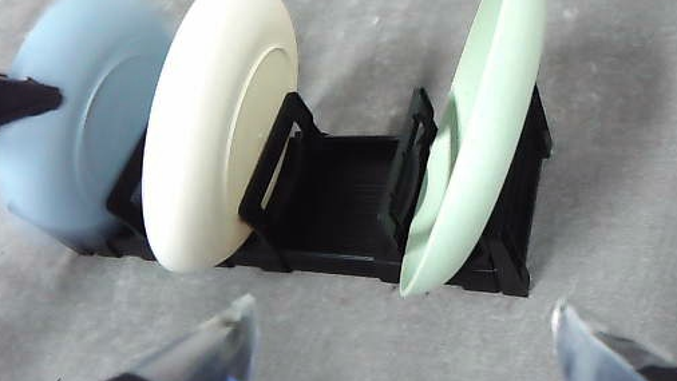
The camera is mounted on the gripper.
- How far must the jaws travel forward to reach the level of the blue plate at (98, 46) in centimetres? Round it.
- 29 centimeters
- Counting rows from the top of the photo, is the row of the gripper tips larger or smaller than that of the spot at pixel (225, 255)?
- Larger
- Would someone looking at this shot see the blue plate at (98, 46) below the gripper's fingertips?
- No
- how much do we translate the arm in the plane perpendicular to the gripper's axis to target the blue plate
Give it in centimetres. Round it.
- Left: 20 centimeters and up: 2 centimeters
